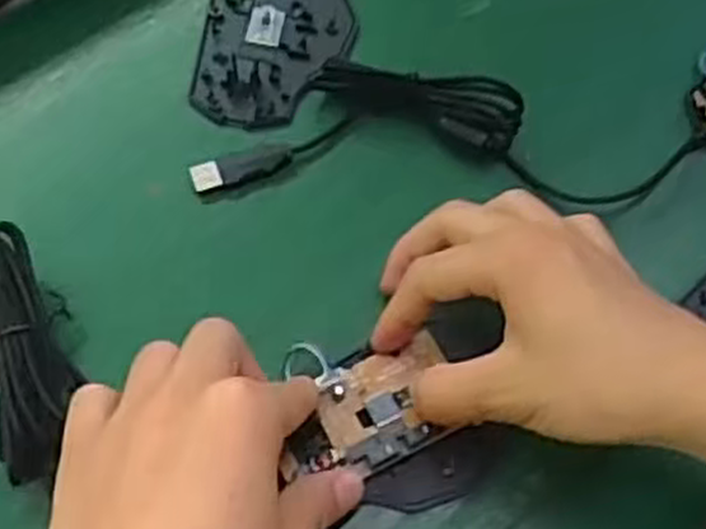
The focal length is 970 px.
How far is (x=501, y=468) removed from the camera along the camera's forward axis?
40.6 centimetres

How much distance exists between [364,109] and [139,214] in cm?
12.3

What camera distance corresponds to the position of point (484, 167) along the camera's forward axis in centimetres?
47.7

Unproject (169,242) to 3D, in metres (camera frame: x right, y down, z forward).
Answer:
(-0.085, -0.010, 0.454)

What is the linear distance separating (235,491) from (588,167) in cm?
25.5

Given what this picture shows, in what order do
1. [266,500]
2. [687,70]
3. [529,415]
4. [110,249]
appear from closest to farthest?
[266,500] → [529,415] → [110,249] → [687,70]

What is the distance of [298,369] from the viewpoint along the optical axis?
416 mm

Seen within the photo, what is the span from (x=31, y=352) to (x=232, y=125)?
0.485ft

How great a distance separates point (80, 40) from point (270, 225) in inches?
5.68

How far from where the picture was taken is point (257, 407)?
322 mm

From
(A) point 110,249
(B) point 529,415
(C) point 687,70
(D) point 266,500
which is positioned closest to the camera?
(D) point 266,500

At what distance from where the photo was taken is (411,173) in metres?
0.476

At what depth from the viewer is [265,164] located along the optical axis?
46.1cm

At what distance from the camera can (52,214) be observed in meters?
0.459

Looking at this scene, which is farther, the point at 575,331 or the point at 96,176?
the point at 96,176

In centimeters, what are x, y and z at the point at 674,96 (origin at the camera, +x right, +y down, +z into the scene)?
(16.5, -8.6, 49.3)

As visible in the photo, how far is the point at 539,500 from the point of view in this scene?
1.313 feet

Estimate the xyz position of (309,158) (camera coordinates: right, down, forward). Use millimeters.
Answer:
(-21, -52, 475)

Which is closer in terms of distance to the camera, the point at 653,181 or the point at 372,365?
the point at 372,365

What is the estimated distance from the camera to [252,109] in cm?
48.1

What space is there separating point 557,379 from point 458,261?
0.211ft

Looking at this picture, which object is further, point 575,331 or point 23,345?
point 23,345

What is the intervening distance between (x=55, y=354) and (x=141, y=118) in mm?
131
